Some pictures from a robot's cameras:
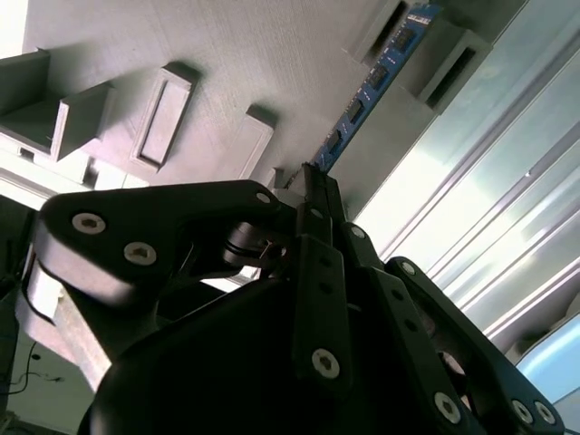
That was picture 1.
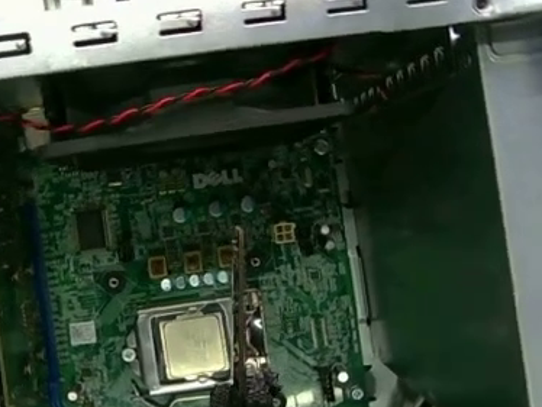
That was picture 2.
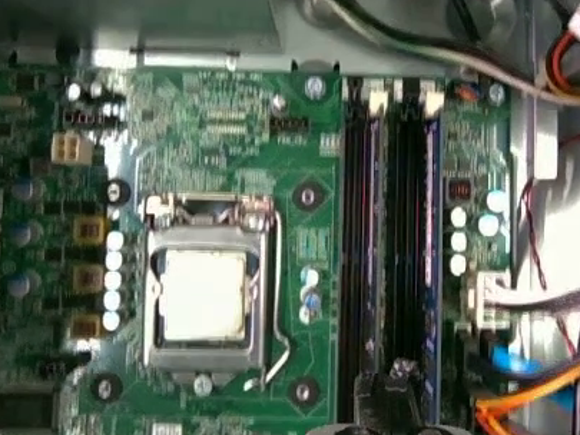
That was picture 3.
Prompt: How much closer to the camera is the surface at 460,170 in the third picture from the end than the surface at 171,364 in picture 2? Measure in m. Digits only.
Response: 0.081

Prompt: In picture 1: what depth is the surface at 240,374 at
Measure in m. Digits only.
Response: 0.065

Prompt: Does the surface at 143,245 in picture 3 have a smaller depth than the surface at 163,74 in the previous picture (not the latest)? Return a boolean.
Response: False

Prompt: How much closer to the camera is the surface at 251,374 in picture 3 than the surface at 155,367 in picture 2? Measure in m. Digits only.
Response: 0.068

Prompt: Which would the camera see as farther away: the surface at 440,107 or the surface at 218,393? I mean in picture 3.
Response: surface at 218,393

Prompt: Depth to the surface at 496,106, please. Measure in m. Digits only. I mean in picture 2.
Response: 0.175

